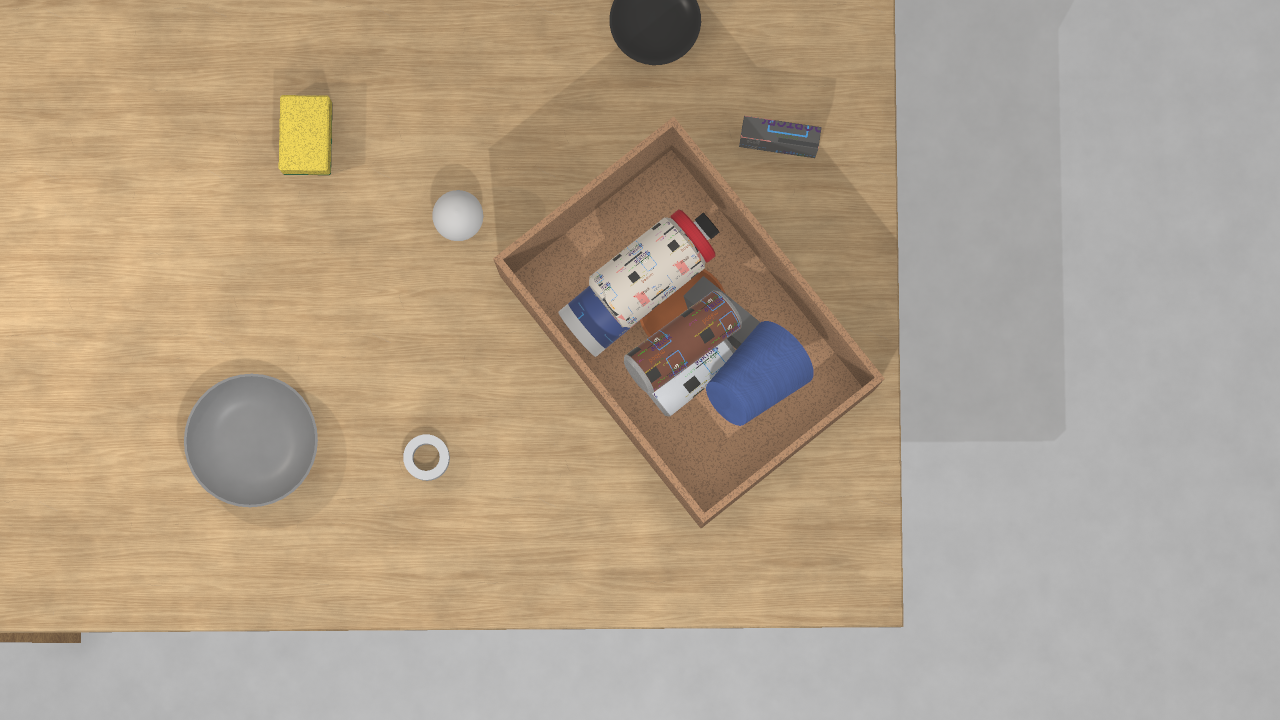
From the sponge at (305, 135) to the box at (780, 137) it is 0.56 m.
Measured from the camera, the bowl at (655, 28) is 3.70 m away.
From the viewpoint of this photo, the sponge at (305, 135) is 3.66 m away.
